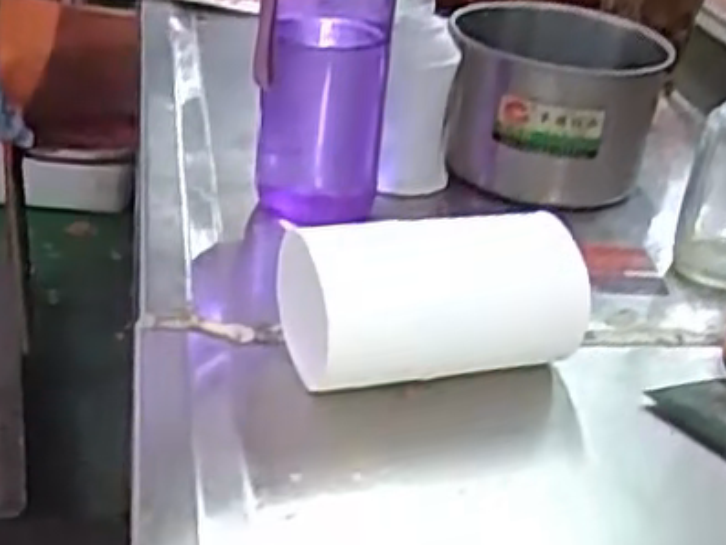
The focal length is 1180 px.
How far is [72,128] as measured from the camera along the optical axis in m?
1.463

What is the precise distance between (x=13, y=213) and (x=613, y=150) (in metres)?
1.044

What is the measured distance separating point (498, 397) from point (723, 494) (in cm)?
11.8

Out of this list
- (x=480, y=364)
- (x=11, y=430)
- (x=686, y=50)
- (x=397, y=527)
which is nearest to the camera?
(x=480, y=364)

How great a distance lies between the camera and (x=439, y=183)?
28.58 inches

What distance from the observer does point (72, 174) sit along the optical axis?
171.8cm

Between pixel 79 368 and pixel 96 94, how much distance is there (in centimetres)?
58.4

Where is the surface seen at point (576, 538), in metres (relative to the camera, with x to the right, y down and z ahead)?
(0.108, 0.134, 0.588)

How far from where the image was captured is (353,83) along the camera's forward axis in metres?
0.668

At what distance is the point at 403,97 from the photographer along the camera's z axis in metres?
0.690

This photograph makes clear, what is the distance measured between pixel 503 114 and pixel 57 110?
88.9cm

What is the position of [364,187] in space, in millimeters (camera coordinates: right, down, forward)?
(1, -50, 697)

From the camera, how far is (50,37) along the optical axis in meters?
1.518

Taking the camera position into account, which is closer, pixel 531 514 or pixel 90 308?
pixel 531 514

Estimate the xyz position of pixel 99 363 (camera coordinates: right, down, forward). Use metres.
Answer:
(-0.417, 0.143, 1.868)

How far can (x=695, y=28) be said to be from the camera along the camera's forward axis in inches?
36.49

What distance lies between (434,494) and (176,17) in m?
0.586

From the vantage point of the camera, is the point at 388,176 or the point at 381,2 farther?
the point at 388,176

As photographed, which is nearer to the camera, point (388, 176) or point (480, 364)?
point (480, 364)

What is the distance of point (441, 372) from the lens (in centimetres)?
53.1

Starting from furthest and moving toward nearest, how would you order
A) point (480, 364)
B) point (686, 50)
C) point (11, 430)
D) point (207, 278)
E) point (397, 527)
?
1. point (11, 430)
2. point (686, 50)
3. point (207, 278)
4. point (397, 527)
5. point (480, 364)

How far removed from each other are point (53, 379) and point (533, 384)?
140.3 cm

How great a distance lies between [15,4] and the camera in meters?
1.576
